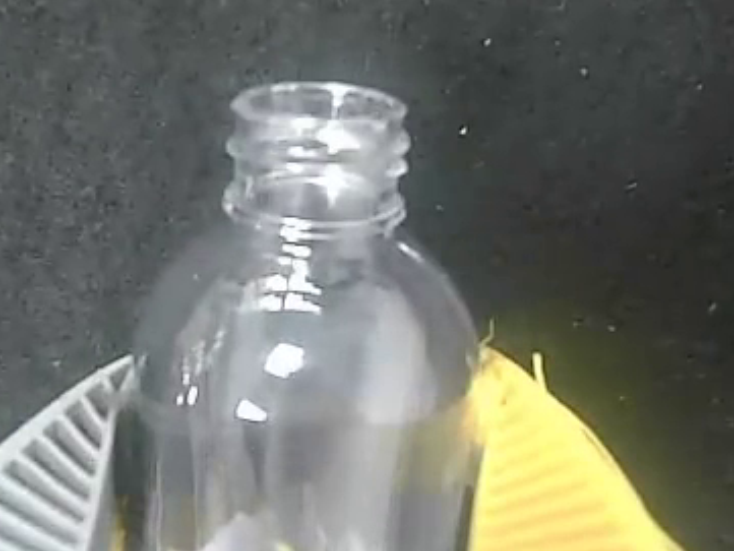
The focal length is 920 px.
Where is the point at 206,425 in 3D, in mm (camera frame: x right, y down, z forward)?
(-19, 17, 106)

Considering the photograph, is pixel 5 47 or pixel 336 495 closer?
pixel 336 495

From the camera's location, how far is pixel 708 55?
0.469 ft

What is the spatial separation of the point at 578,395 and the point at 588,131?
43 mm

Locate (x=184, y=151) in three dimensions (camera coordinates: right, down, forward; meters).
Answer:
(-0.029, -0.020, 0.143)

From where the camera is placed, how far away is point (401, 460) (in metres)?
0.107

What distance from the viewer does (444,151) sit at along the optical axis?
0.144 meters

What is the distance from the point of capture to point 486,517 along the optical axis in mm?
102

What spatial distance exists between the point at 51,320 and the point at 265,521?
0.064 metres

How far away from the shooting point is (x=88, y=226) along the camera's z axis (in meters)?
0.146

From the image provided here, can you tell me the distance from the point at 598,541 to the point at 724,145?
75mm

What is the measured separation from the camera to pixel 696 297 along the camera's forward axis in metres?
0.152

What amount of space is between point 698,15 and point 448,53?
0.037 meters

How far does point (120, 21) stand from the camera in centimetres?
13.8

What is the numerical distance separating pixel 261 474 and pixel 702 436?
0.085 meters

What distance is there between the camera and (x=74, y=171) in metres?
0.144

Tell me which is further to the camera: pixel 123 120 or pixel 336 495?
pixel 123 120

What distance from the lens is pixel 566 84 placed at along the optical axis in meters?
0.142

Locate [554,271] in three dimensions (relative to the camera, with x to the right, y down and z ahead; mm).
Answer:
(30, -1, 149)

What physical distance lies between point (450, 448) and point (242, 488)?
0.97 inches

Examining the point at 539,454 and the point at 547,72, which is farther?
the point at 547,72
